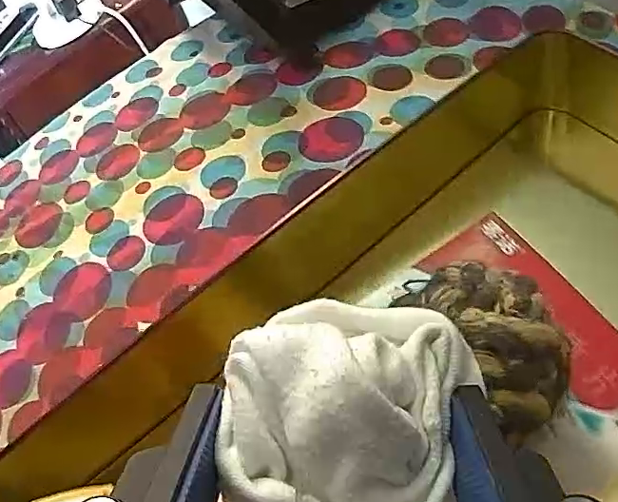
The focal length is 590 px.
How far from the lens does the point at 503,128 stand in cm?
25.4

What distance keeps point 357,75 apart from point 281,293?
6.16 inches

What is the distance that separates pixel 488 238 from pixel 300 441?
0.433 ft

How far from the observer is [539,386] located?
145mm

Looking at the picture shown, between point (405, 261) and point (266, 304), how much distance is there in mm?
61

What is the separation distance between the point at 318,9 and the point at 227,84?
7.1 centimetres

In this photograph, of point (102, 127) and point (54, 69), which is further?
point (54, 69)

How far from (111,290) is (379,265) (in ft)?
0.42

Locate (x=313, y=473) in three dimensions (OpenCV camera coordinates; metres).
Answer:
(0.001, 0.040, 0.100)

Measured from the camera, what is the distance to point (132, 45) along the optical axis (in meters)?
0.91

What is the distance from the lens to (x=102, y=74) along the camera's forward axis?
912 mm

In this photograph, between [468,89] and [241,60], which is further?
[241,60]

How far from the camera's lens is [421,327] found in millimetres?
118

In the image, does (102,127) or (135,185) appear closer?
(135,185)

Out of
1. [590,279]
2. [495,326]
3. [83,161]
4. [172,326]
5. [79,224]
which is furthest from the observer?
[83,161]

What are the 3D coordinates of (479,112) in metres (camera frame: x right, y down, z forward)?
(0.072, -0.058, 0.235)

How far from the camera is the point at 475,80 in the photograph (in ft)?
0.72

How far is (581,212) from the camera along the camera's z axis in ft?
0.75

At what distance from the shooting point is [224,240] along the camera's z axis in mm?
273

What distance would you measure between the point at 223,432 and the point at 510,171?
192mm

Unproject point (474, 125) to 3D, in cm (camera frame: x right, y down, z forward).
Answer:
(7.0, -5.3, 23.8)

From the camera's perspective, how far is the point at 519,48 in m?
0.22

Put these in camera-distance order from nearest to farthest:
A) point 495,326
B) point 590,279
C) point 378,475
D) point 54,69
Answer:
point 378,475 < point 495,326 < point 590,279 < point 54,69
